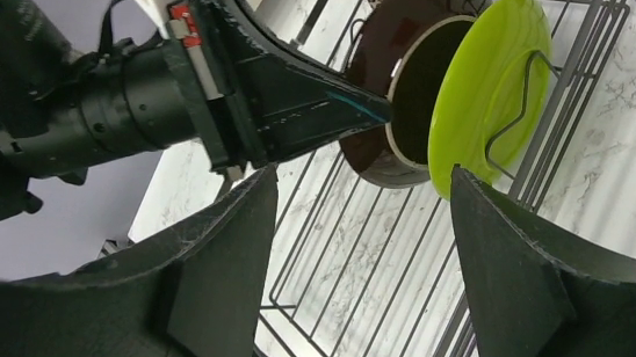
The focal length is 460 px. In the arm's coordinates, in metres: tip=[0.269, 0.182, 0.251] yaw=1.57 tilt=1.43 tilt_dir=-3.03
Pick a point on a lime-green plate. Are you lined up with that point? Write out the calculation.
Lime-green plate: pixel (481, 94)
Going straight down, the gripper lands at: (576, 281)
Gap right in the image ≈ 0.000 m
Gap up in the image ≈ 0.089 m
Image right, in the arm's axes = (cos(yaw), sin(yaw)) = (cos(1.57), sin(1.57)) = (0.001, 1.000)
Image up, in the arm's axes = (-sin(yaw), cos(yaw)) = (-1.000, 0.001)
Move = gap right × image right + gap up × image up = 0.000 × (0.001, 1.000) + 0.089 × (-1.000, 0.001) = (-0.089, 0.000) m
New position = tip + move = (0.269, 0.182) + (-0.089, 0.000) = (0.180, 0.182) m
Distance to move = √((-0.089)² + 0.000²) = 0.089 m
Lined up (within 0.02 m)? 0.089 ≥ 0.02, so no
